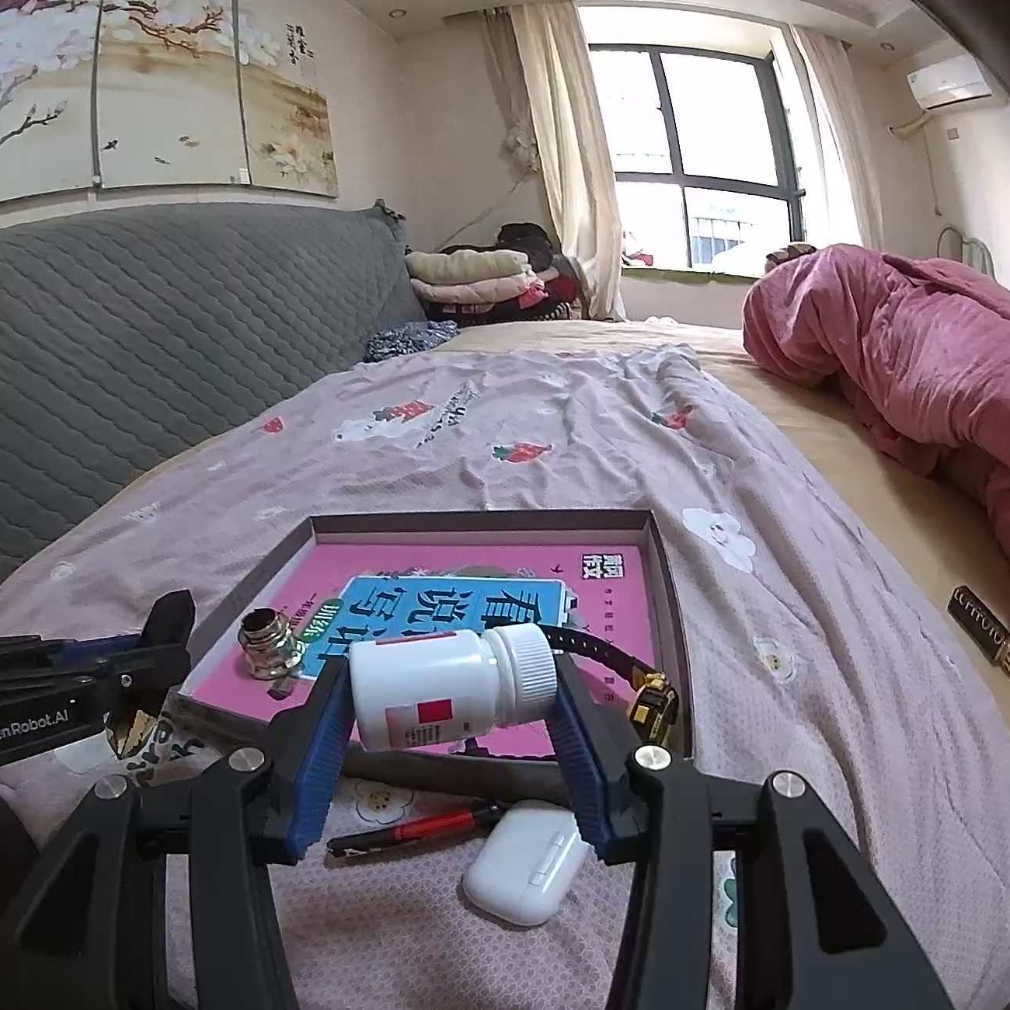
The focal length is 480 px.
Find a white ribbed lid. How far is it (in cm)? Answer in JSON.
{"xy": [531, 660], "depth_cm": 10.6}
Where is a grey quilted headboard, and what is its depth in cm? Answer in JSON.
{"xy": [82, 349], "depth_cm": 58.6}
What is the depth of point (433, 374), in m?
0.948
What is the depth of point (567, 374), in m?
0.802
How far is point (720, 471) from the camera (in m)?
0.461
